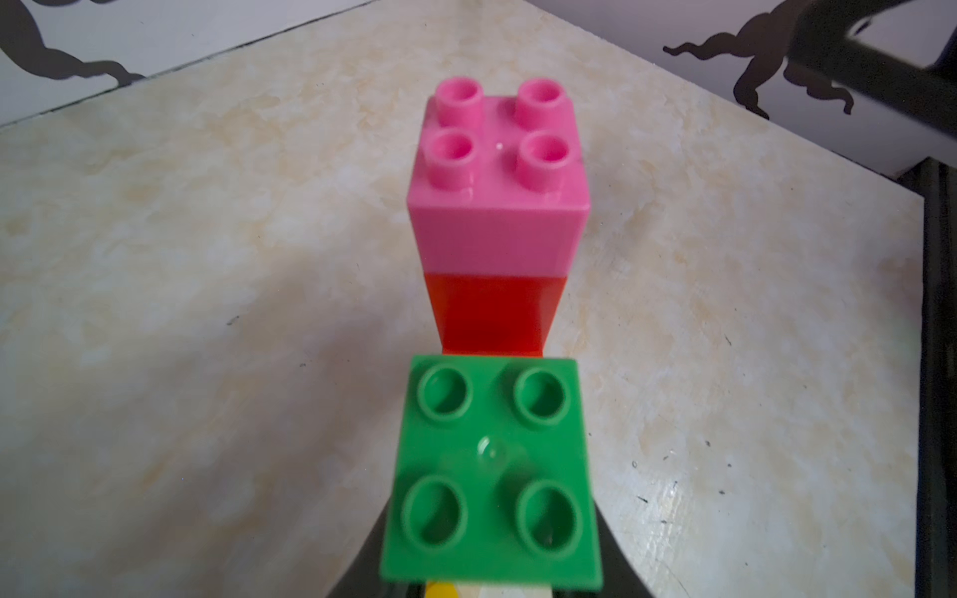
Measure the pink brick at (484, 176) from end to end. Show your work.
True span ≈ 3.1 cm
Endpoints: (412, 175), (586, 178)
Span in pixels = √((586 − 412)² + (178 − 175)²) = 174 px
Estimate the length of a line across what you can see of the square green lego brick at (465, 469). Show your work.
True span ≈ 3.2 cm
Endpoints: (396, 467), (588, 474)
Span in pixels = √((588 − 396)² + (474 − 467)²) = 192 px
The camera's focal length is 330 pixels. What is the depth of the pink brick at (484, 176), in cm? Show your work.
Distance from the camera = focal length × true span / span in pixels = 330 × 3.1 / 174 = 5.9 cm
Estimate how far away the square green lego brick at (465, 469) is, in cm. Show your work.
Distance from the camera = focal length × true span / span in pixels = 330 × 3.2 / 192 = 5.5 cm
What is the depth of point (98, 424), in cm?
18.5
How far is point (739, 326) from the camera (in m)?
0.267
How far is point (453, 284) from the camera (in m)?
0.077
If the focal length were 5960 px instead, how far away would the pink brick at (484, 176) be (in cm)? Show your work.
Distance from the camera = focal length × true span / span in pixels = 5960 × 3.1 / 174 = 106.2 cm
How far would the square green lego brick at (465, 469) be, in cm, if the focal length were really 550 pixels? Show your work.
Distance from the camera = focal length × true span / span in pixels = 550 × 3.2 / 192 = 9.2 cm
